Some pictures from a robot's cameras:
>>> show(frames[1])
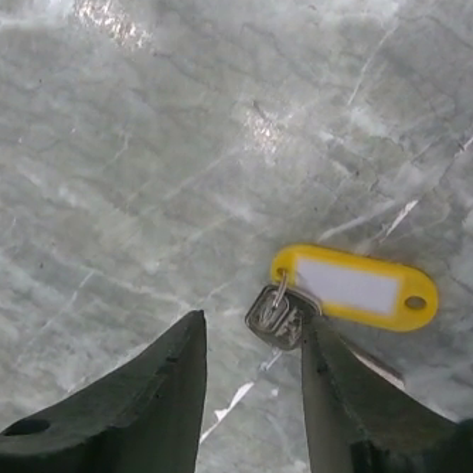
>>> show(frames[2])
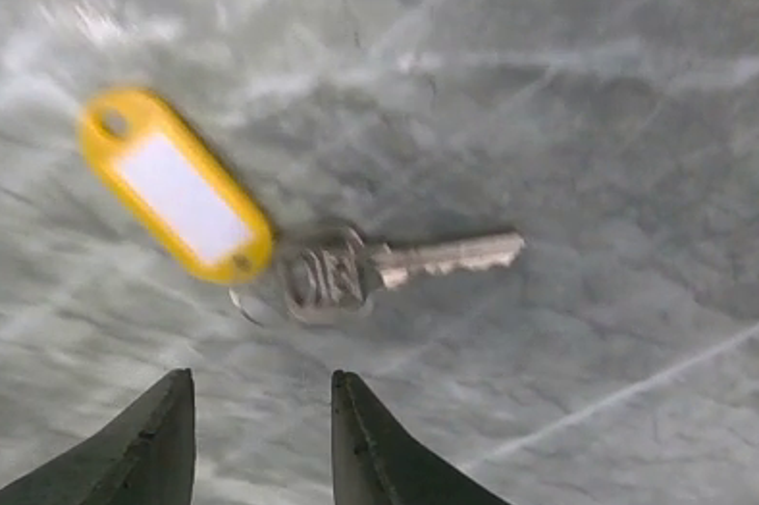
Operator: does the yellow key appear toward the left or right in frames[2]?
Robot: left
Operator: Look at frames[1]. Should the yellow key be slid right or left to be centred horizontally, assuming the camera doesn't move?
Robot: left
